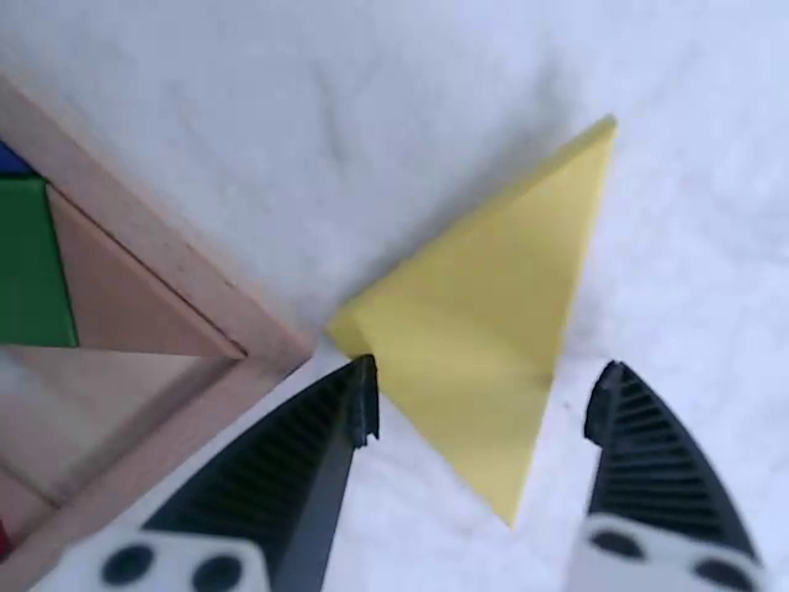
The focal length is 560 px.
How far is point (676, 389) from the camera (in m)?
0.131
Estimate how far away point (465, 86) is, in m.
0.108
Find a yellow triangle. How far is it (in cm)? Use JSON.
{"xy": [493, 297], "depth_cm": 12.2}
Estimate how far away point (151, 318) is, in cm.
12.9
